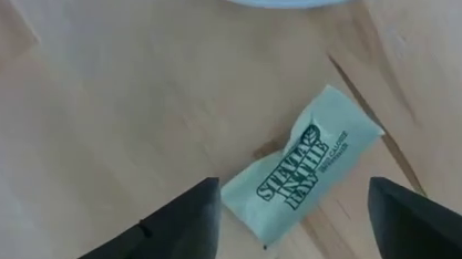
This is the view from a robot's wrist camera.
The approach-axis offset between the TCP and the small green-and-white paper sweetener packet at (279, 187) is 0.023 m.
